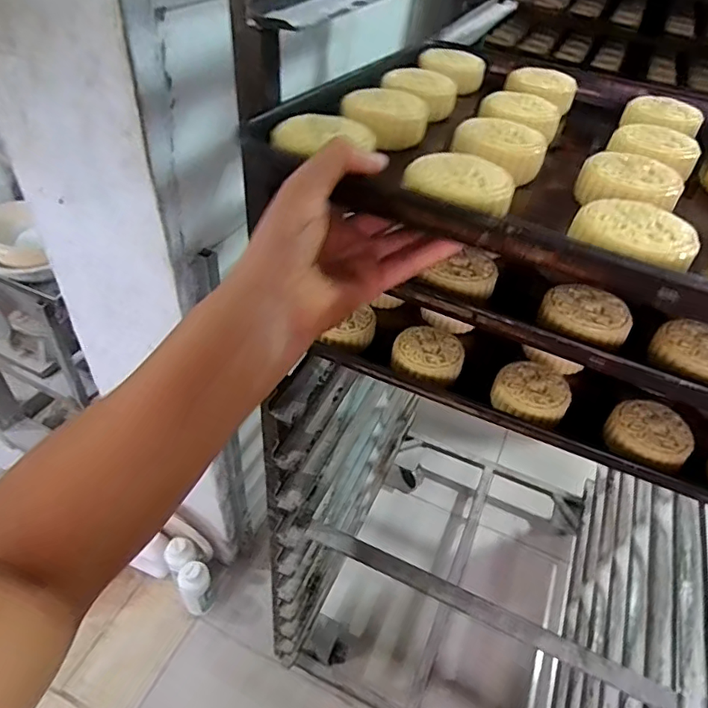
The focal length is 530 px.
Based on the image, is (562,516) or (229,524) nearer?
(229,524)

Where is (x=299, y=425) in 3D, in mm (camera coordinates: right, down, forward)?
(-71, 94, 698)

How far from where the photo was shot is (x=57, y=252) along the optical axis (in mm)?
907

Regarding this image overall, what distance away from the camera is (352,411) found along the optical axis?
854 millimetres

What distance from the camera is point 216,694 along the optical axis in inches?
50.90

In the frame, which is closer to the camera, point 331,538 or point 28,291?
point 331,538

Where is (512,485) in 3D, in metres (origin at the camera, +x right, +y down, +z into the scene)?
(0.495, 0.411, 1.646)

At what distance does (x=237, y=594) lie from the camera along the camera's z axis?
4.634 feet

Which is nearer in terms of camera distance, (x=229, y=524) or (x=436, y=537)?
(x=229, y=524)

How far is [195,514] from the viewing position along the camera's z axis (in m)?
1.27

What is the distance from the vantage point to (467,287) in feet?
1.39

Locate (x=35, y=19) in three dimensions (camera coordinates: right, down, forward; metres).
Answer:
(-0.369, -0.388, 0.618)

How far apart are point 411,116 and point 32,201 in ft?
2.35

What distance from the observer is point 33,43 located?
2.087 feet

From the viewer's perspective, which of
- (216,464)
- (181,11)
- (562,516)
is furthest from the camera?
(562,516)

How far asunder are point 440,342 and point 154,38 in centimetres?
48.2

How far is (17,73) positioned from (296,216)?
620 mm

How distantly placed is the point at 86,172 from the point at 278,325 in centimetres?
62.8

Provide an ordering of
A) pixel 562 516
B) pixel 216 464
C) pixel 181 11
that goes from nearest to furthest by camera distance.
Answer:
pixel 181 11, pixel 216 464, pixel 562 516

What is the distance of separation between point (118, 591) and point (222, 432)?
4.454ft

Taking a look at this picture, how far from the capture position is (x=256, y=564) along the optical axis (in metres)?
1.45

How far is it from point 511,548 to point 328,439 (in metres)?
1.03

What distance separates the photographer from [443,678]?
130.5 cm
